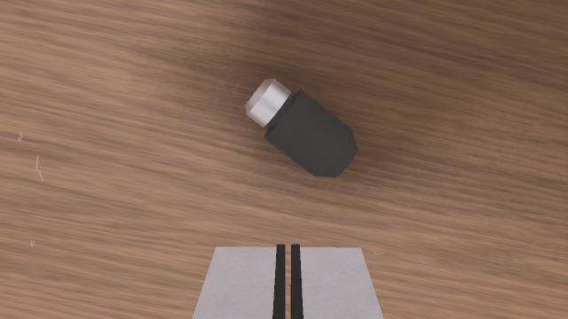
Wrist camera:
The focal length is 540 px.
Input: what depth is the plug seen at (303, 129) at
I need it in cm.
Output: Maybe 21cm.
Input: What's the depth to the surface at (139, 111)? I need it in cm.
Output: 23cm.
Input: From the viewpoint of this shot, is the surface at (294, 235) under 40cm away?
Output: Yep
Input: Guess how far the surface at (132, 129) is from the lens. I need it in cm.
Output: It's about 23cm away.
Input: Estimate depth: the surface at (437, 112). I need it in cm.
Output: The surface at (437, 112) sits about 23cm away.
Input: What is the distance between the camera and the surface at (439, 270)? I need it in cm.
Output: The depth is 25cm.
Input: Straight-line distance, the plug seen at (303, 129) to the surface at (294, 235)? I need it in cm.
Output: 6cm
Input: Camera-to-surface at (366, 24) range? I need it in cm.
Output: Maybe 22cm.
